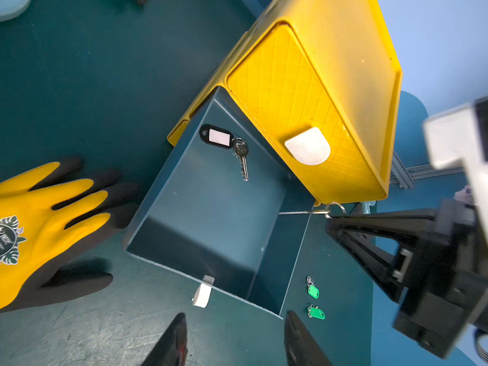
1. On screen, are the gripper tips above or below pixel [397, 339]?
above
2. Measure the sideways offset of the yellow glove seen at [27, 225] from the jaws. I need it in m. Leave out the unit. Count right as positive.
-0.192
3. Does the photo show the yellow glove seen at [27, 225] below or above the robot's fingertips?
above
